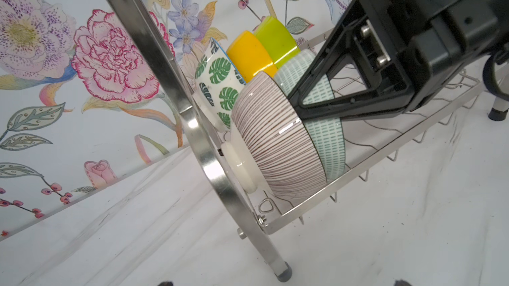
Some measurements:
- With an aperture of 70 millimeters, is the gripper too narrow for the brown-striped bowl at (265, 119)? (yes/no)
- No.
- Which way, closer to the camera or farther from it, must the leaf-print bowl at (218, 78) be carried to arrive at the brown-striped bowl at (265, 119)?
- Closer.
